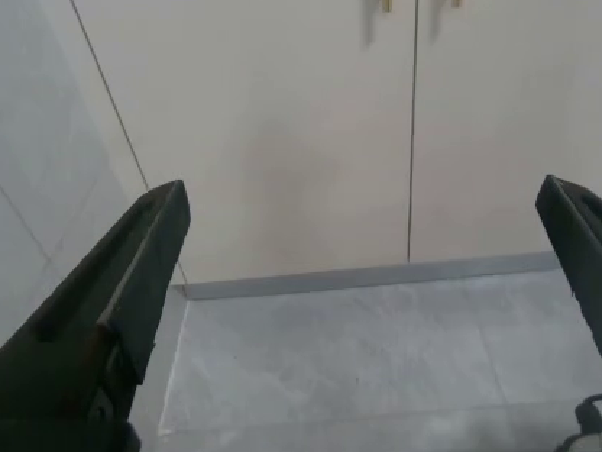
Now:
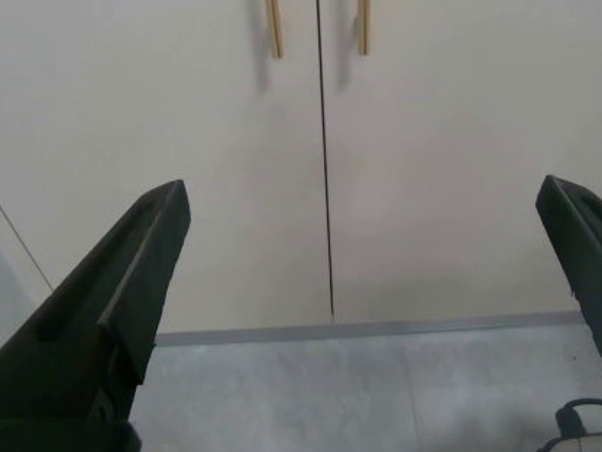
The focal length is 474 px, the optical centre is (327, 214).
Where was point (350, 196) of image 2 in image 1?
[433, 137]
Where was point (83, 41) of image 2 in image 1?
[231, 4]
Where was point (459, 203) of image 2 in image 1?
[525, 141]
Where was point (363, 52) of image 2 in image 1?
[457, 4]
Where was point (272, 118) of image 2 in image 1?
[375, 66]
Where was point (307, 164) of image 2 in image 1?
[399, 108]
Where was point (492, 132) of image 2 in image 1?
[556, 73]
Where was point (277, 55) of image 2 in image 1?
[386, 10]
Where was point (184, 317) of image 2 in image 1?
[280, 259]
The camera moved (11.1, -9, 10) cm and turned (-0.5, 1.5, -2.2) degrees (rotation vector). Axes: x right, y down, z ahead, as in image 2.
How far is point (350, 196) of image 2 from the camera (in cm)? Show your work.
In image 1: (433, 137)
Lens distortion: small
With the camera's turn undone = (433, 137) rotated by (0.5, -1.5, 2.2) degrees = (423, 137)
Disparity in x = 423 - 350 = 73 px
Pixels from centre = 423 - 327 = 96 px
Depth = (focal length * move right - pixels from centre * move ahead) / disparity = (474 * 11.1 - 96 * 10) / 73 = (5261.4 - 960) / 73 = 4301.4 / 73 = 58.9 cm
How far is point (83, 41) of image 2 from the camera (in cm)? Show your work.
In image 1: (231, 4)
Lens distortion: small
With the camera's turn undone = (231, 4) rotated by (0.5, -1.5, 2.2) degrees = (226, -6)
Disparity in x = 226 - 83 = 143 px
Pixels from centre = 226 - 327 = -101 px
Depth = (focal length * move right - pixels from centre * move ahead) / disparity = (474 * 11.1 - (-101) * 10) / 143 = (5261.4 - (-1010)) / 143 = 6271.4 / 143 = 43.9 cm
